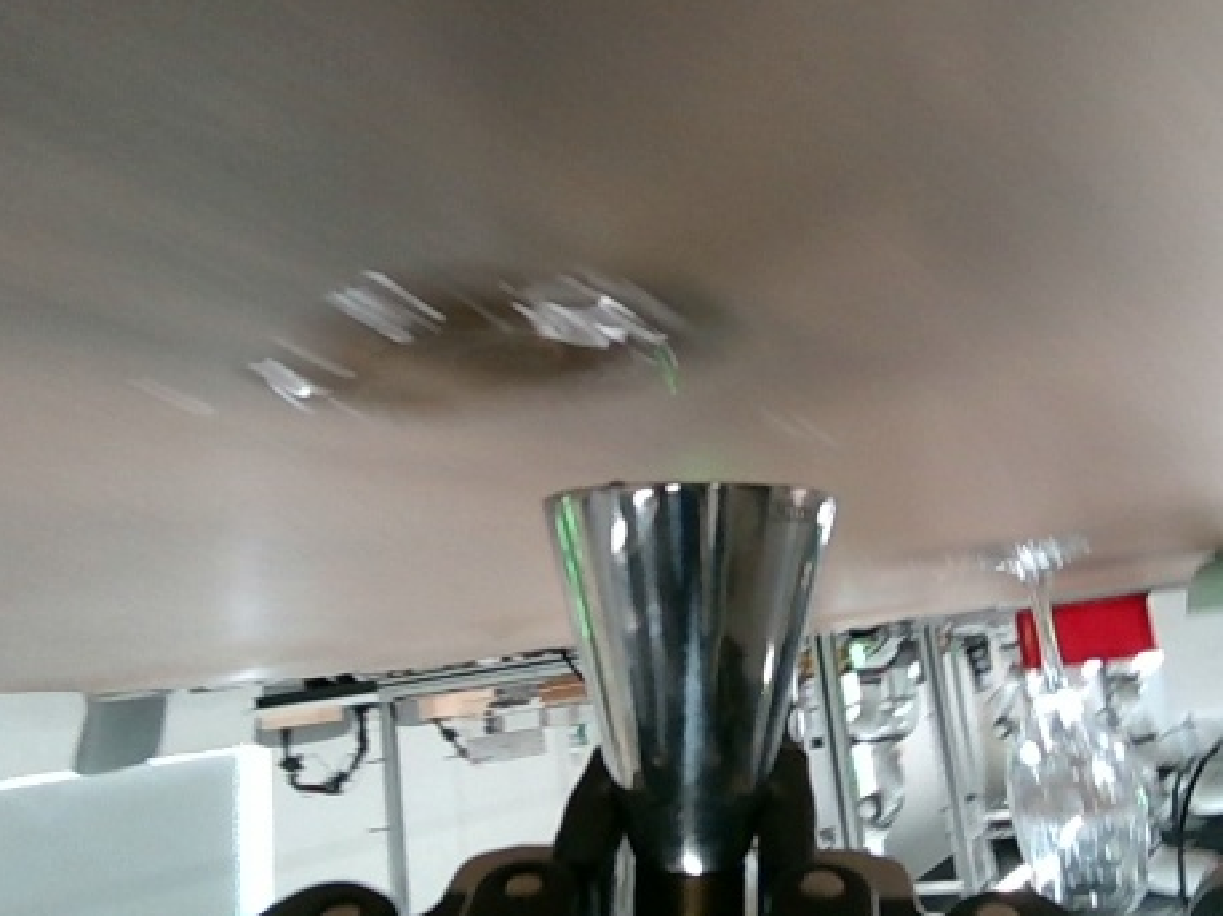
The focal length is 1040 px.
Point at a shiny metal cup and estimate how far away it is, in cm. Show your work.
Pixel: (684, 575)
Endpoints: (691, 484), (691, 874)
Apparent size = 874 - 484 = 390 px
Physical size ~ 5.0 cm
Depth = focal length * physical size / apparent size = 1040 * 5.0 / 390 = 13.3 cm
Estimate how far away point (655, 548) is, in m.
0.126
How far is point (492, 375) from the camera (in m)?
0.145
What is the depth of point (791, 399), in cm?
18.2
